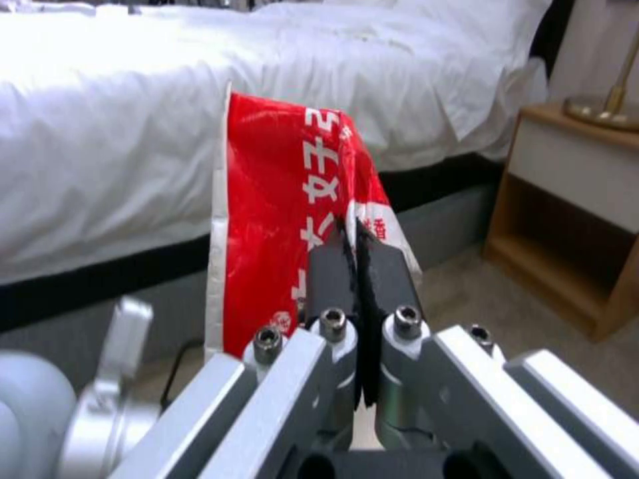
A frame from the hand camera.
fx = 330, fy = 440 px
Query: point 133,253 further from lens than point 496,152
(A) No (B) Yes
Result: A
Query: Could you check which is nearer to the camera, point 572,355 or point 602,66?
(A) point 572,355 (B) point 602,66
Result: A
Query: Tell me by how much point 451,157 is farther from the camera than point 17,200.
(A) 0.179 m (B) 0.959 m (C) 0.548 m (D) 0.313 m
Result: C
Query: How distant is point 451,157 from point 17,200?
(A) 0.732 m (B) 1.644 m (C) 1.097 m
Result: C
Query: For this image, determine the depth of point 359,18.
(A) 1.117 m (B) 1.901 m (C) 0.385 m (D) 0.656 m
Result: A
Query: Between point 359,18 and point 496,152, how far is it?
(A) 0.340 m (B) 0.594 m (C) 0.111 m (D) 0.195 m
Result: B
